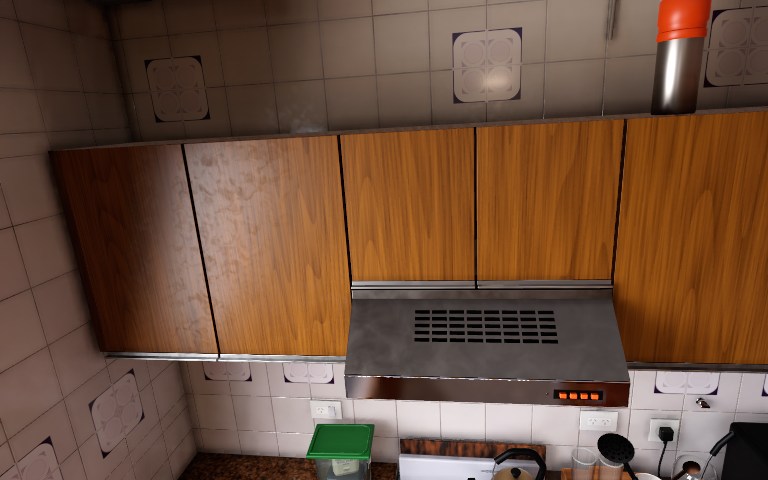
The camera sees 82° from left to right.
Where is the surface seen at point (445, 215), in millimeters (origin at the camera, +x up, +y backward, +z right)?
(54, -981, 136)

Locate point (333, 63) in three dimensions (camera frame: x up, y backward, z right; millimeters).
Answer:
(493, -1240, -141)

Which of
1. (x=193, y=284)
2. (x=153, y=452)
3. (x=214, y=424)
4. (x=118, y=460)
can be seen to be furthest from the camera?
(x=214, y=424)

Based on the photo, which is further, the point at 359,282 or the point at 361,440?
the point at 361,440

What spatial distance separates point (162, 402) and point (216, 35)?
1.19 meters

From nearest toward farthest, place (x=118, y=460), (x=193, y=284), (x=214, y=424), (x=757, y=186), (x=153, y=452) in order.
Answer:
(x=757, y=186)
(x=193, y=284)
(x=118, y=460)
(x=153, y=452)
(x=214, y=424)

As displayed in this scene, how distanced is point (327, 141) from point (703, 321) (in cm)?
90.9

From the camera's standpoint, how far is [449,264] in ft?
3.32

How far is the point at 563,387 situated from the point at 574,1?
93.4 centimetres

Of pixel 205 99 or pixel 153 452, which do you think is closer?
pixel 205 99

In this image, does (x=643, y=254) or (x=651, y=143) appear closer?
(x=651, y=143)

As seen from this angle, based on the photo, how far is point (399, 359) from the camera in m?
0.96

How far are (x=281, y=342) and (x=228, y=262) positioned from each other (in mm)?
242

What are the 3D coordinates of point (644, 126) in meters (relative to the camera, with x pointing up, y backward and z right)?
(0.224, -0.877, 0.515)

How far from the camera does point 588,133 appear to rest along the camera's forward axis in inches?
35.22

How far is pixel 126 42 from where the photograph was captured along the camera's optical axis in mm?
1304

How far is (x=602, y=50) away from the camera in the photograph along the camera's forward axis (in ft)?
3.74

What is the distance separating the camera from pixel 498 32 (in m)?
1.16

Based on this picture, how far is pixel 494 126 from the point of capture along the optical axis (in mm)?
916

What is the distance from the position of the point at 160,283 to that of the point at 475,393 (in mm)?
814

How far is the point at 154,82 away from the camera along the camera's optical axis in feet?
4.35

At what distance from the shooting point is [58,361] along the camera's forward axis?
3.642ft

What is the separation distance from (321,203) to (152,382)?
0.94 meters
